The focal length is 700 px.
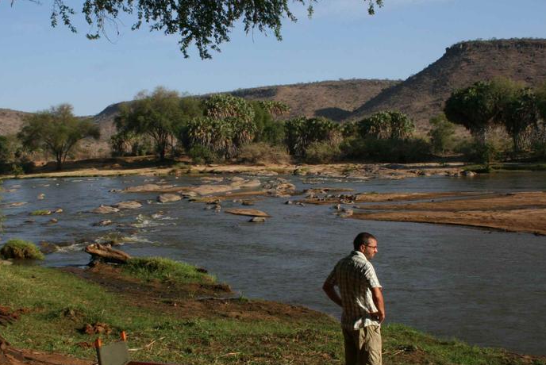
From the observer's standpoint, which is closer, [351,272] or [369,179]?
[351,272]

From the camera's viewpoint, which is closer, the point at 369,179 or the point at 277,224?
the point at 277,224

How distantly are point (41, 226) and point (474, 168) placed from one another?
157ft

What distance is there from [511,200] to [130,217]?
69.4 ft

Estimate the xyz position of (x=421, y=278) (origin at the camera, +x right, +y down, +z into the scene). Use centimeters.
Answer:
(413, 266, 1950)

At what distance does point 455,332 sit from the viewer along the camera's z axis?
13605mm

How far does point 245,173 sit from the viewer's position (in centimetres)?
7767

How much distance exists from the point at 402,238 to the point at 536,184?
2721 cm

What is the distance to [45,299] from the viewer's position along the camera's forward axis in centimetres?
1350

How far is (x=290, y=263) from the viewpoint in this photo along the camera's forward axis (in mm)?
22394

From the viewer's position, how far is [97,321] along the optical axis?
1175 cm

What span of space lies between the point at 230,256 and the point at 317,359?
14.3 m

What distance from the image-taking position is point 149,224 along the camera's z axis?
33.5m

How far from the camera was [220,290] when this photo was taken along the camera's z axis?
57.6ft

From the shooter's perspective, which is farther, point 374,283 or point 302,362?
point 302,362

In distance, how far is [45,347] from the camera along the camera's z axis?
375 inches

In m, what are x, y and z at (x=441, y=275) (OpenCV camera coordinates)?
(4.76, 2.63, 19.81)

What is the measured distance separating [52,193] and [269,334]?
1941 inches

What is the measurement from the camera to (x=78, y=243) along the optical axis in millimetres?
26913

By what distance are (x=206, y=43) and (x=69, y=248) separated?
16.4m

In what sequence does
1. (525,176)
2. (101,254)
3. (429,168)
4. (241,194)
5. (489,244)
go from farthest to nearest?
(429,168) > (525,176) > (241,194) > (489,244) > (101,254)

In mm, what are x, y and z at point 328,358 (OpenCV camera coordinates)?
(776, 2473, 9869)

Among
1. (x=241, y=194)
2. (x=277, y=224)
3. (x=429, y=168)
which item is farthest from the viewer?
(x=429, y=168)
